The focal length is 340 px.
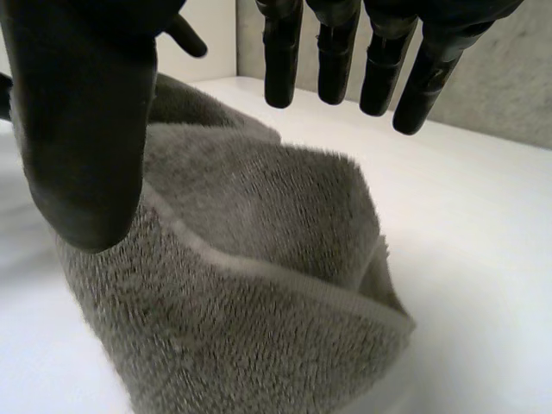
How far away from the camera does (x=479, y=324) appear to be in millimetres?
272

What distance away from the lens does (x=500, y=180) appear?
466 millimetres

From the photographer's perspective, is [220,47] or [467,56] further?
[220,47]

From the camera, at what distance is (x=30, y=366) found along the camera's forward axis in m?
0.229

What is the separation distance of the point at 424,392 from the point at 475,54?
23.67 inches

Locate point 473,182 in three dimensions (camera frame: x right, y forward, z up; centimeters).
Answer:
(27.1, 45.7, 3.0)

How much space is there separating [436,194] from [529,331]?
194mm

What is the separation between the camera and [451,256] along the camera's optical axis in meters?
0.337

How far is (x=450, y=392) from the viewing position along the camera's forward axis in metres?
0.229

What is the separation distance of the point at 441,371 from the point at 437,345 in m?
0.020

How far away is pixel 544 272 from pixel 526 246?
0.036m

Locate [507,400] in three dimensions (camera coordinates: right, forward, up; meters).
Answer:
(0.157, 0.225, -0.131)

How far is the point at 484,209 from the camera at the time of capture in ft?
1.328

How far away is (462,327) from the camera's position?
27.0cm

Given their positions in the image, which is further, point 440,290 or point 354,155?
point 354,155

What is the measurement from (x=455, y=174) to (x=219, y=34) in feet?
2.451

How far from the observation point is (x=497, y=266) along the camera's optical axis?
1.076ft

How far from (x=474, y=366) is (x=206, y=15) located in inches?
37.05

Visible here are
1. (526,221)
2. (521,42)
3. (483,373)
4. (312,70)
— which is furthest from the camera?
(312,70)

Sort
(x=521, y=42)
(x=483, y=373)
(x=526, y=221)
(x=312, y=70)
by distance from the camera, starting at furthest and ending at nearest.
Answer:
(x=312, y=70)
(x=521, y=42)
(x=526, y=221)
(x=483, y=373)

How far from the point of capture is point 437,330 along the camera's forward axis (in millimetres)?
266

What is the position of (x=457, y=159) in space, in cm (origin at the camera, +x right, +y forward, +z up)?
(28.4, 51.9, 6.8)

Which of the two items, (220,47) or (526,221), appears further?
(220,47)
